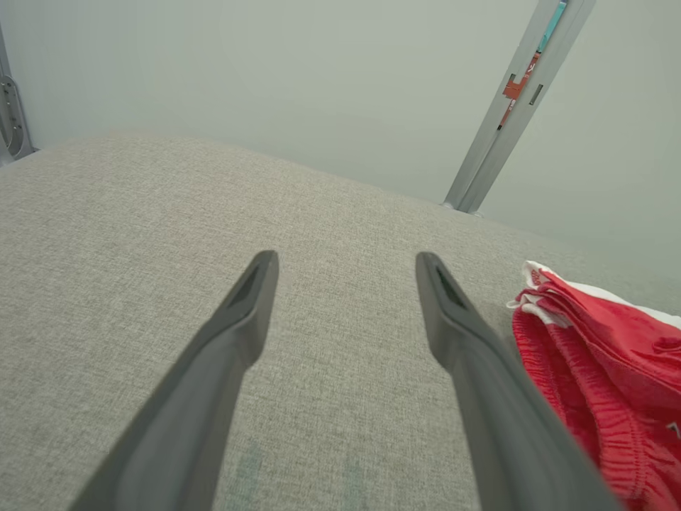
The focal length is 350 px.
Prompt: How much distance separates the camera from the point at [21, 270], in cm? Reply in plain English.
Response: In camera coordinates, the point at [21, 270] has a depth of 20.4 centimetres.

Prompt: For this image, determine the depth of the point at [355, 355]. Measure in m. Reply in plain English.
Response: From the lens, the point at [355, 355] is about 0.210 metres away.

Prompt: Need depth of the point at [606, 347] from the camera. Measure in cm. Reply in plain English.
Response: Looking through the camera, the point at [606, 347] is about 17.3 centimetres away.

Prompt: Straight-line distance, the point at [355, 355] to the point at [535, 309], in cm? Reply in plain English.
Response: The estimated distance from the point at [535, 309] to the point at [355, 355] is 11.7 centimetres.

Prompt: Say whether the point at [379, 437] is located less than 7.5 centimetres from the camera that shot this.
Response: no

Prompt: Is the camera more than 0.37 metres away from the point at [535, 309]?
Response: no

